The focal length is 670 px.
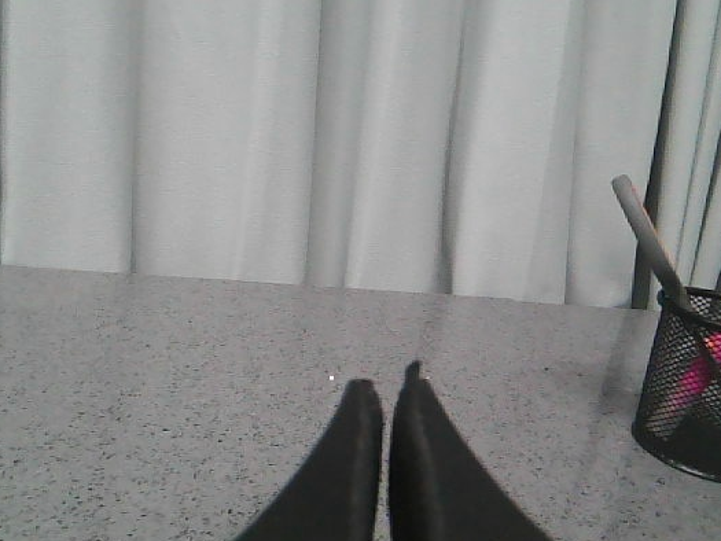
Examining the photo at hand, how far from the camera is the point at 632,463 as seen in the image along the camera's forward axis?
0.414m

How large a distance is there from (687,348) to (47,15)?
0.530m

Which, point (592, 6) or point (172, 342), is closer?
point (172, 342)

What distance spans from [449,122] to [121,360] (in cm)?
38.2

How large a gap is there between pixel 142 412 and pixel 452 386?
209 millimetres

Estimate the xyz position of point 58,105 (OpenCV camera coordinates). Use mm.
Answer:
(-250, -138, 573)

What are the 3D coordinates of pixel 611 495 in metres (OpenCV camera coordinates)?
(0.139, 0.124, 0.379)

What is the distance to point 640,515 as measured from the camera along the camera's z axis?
1.191 feet

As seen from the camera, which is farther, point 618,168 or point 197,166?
point 618,168

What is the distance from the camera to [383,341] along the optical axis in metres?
0.552

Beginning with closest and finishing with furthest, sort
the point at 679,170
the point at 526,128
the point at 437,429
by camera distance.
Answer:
the point at 437,429, the point at 526,128, the point at 679,170

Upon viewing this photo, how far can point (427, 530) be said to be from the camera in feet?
0.237

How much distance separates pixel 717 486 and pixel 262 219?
0.415 meters

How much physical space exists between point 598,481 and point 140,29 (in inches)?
19.85

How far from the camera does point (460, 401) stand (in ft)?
1.526

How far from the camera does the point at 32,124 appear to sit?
22.57 inches

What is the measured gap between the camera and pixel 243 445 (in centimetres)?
38.1

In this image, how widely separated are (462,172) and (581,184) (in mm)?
147

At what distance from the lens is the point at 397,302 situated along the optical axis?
2.128 feet

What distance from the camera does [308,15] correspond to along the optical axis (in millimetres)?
577

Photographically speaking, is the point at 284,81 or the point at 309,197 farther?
the point at 309,197

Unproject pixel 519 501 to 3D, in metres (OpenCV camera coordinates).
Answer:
(0.084, 0.122, 0.363)

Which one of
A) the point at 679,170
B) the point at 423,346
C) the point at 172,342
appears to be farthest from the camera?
the point at 679,170
